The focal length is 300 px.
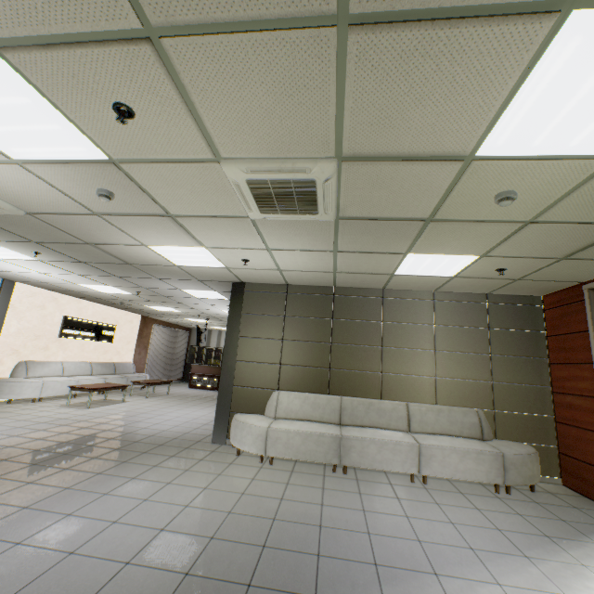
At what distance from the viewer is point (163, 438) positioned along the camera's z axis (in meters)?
5.88

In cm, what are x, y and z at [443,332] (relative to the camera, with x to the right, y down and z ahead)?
(287, 70, 582)

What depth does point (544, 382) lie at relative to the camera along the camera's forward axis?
5.43 metres

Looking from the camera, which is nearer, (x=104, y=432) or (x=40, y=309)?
(x=104, y=432)

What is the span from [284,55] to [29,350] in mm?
11220

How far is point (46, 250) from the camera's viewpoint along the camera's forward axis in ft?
17.6

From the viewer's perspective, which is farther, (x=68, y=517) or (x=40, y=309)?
(x=40, y=309)

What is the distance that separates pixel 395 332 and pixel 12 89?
5912 millimetres

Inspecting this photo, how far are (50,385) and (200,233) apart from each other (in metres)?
8.24

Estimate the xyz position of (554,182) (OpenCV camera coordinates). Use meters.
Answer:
(2.14, -0.95, 2.47)

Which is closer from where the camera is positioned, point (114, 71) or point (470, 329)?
point (114, 71)

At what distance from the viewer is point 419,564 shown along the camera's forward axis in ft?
8.66

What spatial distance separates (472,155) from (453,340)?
4.34 m

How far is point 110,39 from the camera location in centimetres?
163

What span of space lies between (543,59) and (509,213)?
68.3 inches

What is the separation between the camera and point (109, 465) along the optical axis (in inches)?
170

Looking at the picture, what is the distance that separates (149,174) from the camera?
2811mm

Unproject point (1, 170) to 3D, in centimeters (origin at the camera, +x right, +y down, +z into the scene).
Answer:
(-293, -126, 295)

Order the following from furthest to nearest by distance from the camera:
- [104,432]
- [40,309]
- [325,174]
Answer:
[40,309]
[104,432]
[325,174]

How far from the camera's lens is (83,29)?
1573mm

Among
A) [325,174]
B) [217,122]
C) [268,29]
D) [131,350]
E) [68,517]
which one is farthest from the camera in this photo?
[131,350]

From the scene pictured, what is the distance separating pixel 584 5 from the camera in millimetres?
1317

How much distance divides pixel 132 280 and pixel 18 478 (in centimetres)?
444
